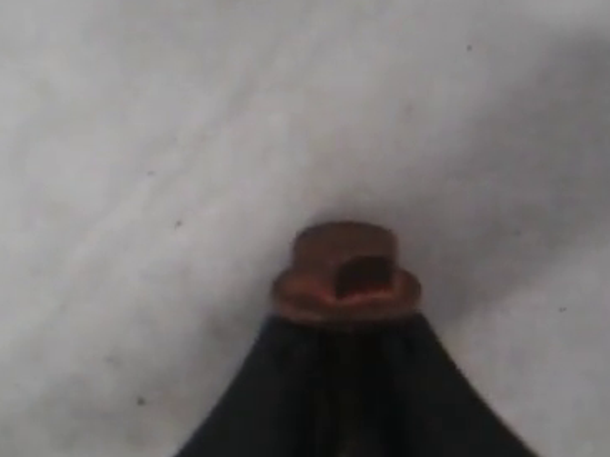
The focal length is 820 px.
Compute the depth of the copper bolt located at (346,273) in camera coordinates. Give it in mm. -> 112 millimetres
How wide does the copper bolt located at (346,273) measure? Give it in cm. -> 1.8 centimetres
